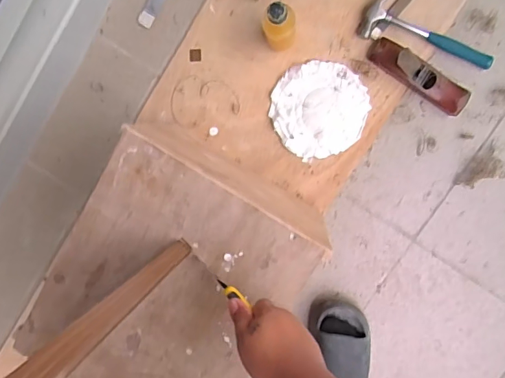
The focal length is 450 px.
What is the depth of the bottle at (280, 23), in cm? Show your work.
Edge pixels: (278, 1), (278, 51)
True size: about 8.6 cm
Size in pixels = 51 - 1 = 50 px
Depth = focal length * true size / size in pixels = 450 * 8.6 / 50 = 77.4 cm
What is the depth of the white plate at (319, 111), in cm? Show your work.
Edge pixels: (268, 109), (371, 109)
True size: about 19.8 cm
Size in pixels = 371 - 268 = 103 px
Depth = focal length * true size / size in pixels = 450 * 19.8 / 103 = 86.5 cm
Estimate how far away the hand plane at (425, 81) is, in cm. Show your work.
Edge pixels: (372, 43), (465, 107)
True size: about 20.3 cm
Size in pixels = sqrt((465 - 372)^2 + (107 - 43)^2) = 113 px
Depth = focal length * true size / size in pixels = 450 * 20.3 / 113 = 80.8 cm
